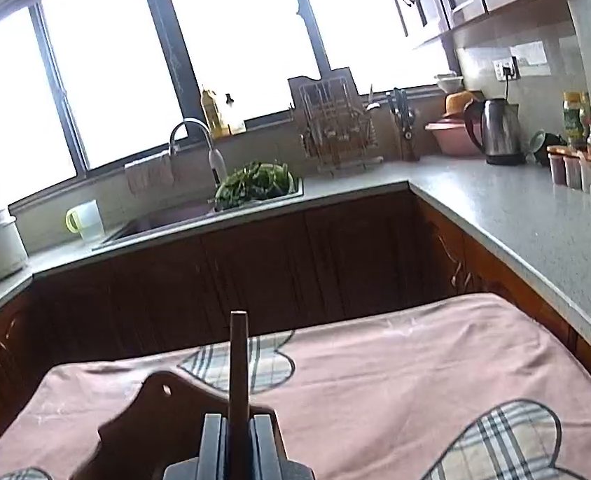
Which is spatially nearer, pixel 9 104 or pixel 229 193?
pixel 229 193

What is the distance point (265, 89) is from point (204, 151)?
1.498ft

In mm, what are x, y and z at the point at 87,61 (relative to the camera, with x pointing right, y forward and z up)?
(-1055, 1990, 1008)

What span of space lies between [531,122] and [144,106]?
69.70 inches

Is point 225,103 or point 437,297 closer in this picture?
point 437,297

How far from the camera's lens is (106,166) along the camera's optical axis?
2097mm

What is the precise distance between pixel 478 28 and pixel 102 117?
1.878 m

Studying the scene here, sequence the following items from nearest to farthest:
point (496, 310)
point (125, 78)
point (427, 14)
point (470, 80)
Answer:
1. point (496, 310)
2. point (427, 14)
3. point (470, 80)
4. point (125, 78)

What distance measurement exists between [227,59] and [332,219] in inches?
43.64

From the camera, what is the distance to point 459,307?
62.3cm

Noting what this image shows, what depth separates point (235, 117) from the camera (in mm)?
1921

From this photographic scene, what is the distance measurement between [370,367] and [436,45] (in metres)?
1.908

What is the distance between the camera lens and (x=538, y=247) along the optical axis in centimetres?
65.8

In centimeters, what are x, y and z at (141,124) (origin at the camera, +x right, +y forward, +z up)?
(-76.8, 208.5, 62.0)

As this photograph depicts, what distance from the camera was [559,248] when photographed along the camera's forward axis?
63.2cm

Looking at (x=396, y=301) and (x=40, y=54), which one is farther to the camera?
(x=40, y=54)

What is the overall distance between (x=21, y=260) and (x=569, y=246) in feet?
6.328

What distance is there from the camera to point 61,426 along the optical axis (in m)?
0.525

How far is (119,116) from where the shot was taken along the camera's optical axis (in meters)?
2.075

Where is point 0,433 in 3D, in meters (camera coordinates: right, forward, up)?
(-0.963, 1.064, -0.608)

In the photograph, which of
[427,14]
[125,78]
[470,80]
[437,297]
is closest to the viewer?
[437,297]

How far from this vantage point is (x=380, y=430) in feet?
1.379

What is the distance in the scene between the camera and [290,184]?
161.2cm
